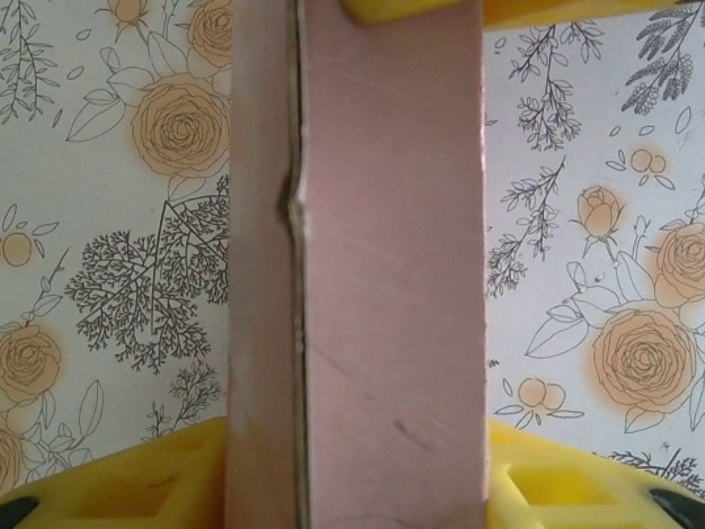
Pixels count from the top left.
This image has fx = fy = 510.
Input: Depth reading at point x=604, y=479? (Unit: inches) A rough figure will do.
Output: 3 inches.
Input: Depth reading at point x=621, y=293? (Unit: inches) A rough figure will do.
Output: 8 inches.
Input: Depth reading at point x=651, y=151? (Unit: inches) A rough figure will do.
Output: 8 inches.
Input: Depth reading at point x=505, y=195? (Unit: inches) A rough figure will do.
Output: 8 inches.
Input: Depth reading at point x=184, y=25? (Unit: inches) A rough figure will do.
Output: 8 inches.
Input: Depth reading at point x=545, y=320? (Unit: inches) A rough figure will do.
Output: 8 inches.
Input: Has point x=448, y=118 got more than 2 inches of space between it and the camera?
Output: Yes.
Input: Judging from the image, how far is point x=545, y=320 from point x=651, y=151? (Unit: inches) A rough figure will do.
Output: 3 inches.
